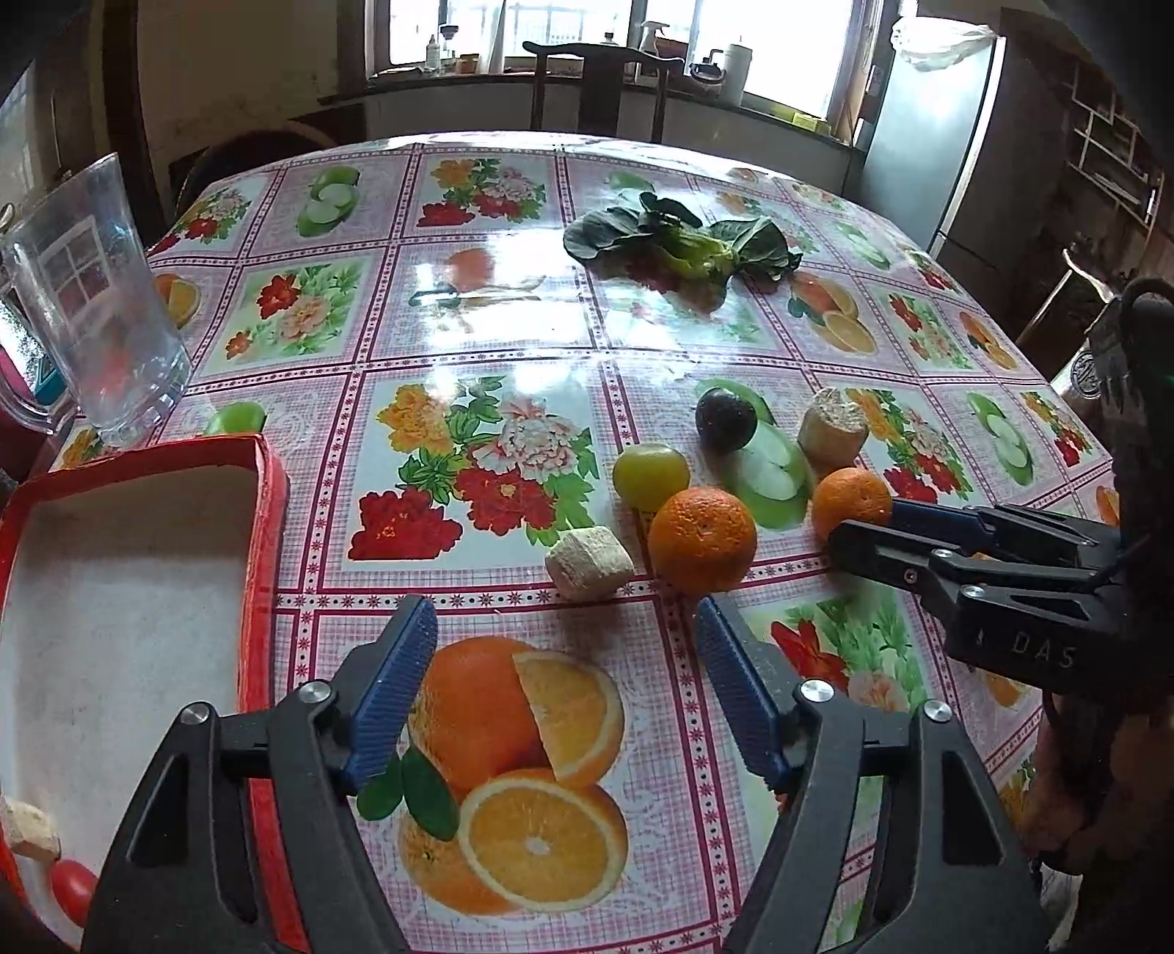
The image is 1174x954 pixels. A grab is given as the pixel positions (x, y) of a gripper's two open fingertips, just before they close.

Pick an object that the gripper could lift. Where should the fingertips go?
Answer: [[512, 555], [658, 597]]

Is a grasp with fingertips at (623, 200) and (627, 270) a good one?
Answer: No

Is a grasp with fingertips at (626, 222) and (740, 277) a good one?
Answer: Yes

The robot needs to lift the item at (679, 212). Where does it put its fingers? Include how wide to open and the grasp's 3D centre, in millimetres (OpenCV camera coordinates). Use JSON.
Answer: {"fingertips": [[700, 214], [726, 285]], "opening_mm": 90, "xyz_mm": [107, -171, 283]}

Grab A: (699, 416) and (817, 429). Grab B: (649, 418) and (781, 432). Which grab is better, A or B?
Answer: B

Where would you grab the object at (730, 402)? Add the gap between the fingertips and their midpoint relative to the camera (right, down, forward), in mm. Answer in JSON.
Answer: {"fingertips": [[666, 398], [773, 470]], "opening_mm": 58, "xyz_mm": [67, -21, 189]}

